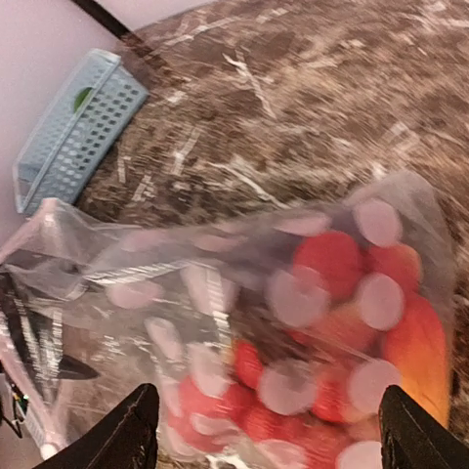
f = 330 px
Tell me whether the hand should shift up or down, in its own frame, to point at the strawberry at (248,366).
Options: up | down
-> down
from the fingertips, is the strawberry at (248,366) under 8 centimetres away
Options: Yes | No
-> Yes
